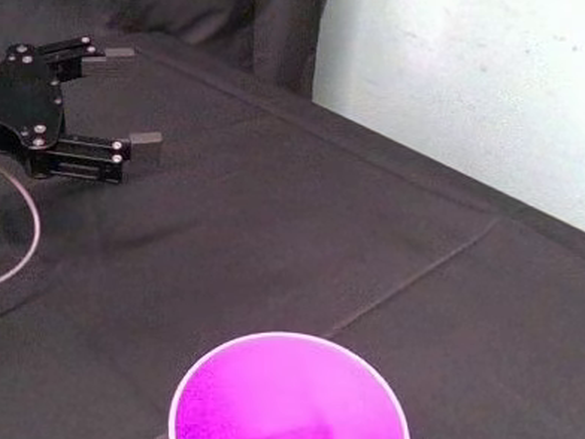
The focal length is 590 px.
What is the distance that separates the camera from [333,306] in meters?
0.384

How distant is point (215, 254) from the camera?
1.385 ft

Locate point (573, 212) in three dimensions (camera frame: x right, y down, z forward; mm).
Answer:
(350, -7, 766)

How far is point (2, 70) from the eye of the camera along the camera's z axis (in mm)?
335

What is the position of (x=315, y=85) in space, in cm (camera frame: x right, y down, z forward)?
(3.8, -23.2, 105.4)

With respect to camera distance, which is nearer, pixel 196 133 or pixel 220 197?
pixel 220 197

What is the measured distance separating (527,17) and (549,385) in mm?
535

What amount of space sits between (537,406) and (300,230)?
20.4cm

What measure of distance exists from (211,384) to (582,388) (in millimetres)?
259

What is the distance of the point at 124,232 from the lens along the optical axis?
0.438 m

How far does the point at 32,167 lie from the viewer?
322mm

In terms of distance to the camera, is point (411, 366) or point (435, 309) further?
point (435, 309)

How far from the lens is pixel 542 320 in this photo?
1.266ft

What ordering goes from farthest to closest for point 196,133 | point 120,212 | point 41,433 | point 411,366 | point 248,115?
point 248,115 → point 196,133 → point 120,212 → point 411,366 → point 41,433

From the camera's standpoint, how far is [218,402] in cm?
17.3

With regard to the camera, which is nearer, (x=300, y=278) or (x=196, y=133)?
(x=300, y=278)

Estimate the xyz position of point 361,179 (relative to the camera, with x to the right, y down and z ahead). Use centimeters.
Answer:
(5.9, -3.4, 52.2)

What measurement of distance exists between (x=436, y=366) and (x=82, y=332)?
214 mm

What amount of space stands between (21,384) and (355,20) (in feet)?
2.569

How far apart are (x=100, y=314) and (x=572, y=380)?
0.286 meters

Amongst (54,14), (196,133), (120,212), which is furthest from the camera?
(54,14)

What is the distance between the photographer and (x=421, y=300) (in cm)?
39.5

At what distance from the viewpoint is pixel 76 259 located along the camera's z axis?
40.8 centimetres
